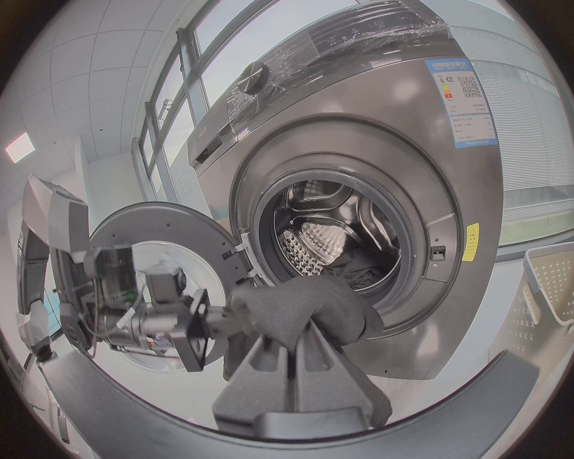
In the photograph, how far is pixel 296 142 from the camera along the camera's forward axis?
0.22 meters

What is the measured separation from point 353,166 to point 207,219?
0.31 meters

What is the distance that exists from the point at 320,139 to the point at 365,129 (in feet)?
0.21

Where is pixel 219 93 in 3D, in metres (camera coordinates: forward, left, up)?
(1.009, 0.587, 1.170)

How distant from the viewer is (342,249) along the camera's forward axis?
1.836 ft

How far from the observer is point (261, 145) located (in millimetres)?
244

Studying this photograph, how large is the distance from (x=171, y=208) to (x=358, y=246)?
21.66 inches

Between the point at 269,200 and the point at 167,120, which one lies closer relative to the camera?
the point at 269,200

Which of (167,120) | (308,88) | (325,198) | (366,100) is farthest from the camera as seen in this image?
(167,120)

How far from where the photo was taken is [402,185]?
0.16 meters

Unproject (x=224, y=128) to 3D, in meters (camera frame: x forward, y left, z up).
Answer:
(0.254, 0.121, 0.193)

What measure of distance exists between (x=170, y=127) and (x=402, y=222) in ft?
8.72

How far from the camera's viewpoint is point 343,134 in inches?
6.95

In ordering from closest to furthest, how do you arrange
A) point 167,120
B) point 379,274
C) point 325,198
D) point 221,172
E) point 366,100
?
1. point 366,100
2. point 221,172
3. point 379,274
4. point 325,198
5. point 167,120

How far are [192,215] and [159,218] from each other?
0.233 ft

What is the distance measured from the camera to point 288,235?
2.112 ft

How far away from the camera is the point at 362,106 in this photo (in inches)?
5.65

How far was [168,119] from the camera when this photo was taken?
1.50 metres

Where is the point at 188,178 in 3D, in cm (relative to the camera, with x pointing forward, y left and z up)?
(168.8, 122.5, 63.1)

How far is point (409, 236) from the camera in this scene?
0.580ft

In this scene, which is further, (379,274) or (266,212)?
(379,274)

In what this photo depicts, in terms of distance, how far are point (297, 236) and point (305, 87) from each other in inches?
21.33

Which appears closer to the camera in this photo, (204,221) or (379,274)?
(204,221)
